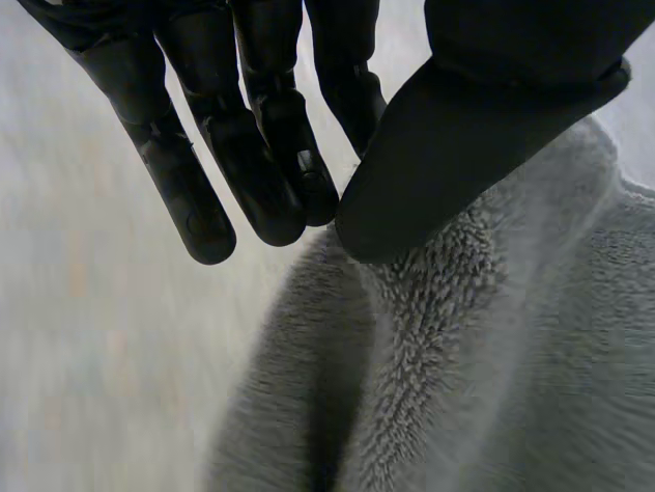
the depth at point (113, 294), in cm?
The depth is 58.2 cm.
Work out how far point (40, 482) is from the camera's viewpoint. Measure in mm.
It's about 486 mm away.
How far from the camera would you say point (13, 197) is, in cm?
60.2 cm or so.
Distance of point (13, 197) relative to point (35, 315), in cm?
They're about 18.6 cm apart.
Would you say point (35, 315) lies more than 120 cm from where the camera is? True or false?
false
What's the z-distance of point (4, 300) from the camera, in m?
Looks like 0.551 m.
